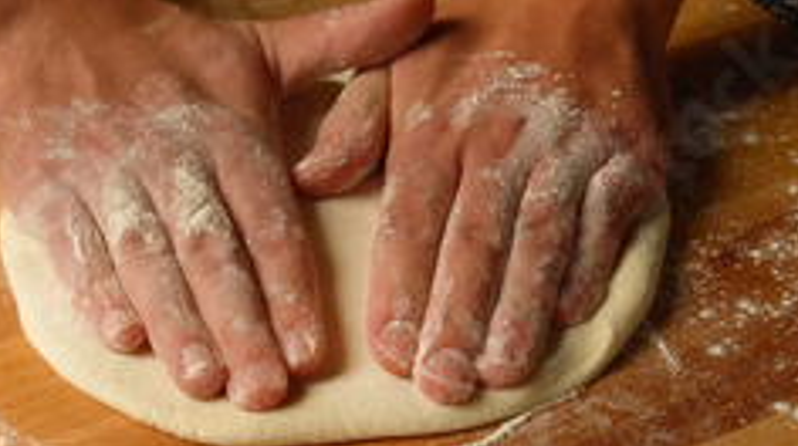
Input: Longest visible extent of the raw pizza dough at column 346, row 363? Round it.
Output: 9 inches.
